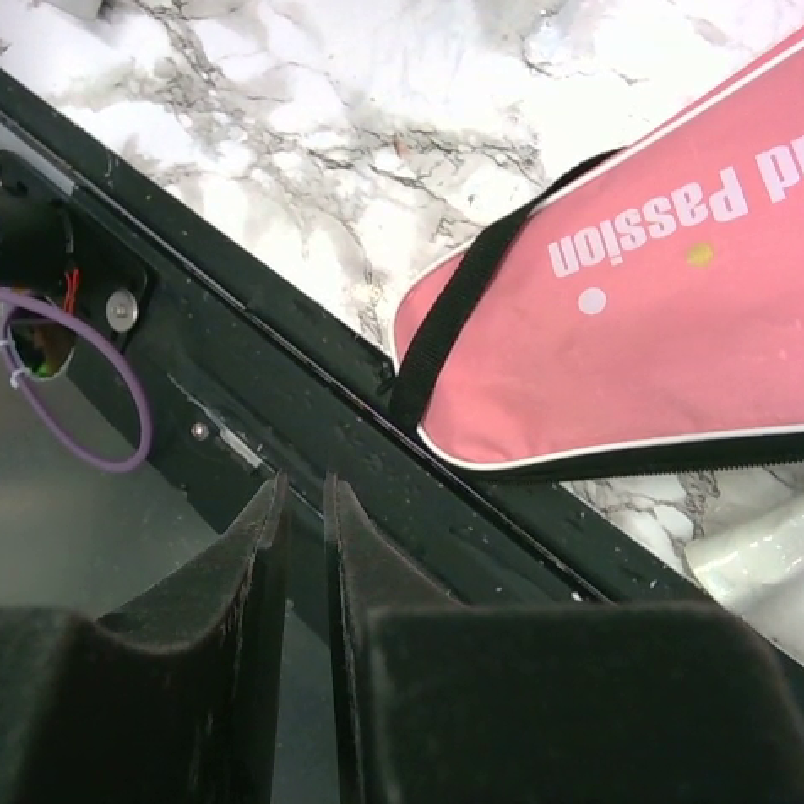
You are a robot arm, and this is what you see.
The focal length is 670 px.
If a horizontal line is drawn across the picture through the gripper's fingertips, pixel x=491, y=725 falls below it.
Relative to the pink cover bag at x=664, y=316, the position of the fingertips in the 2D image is lower.
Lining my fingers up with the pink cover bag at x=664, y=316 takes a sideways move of 12.6 centimetres to the right.
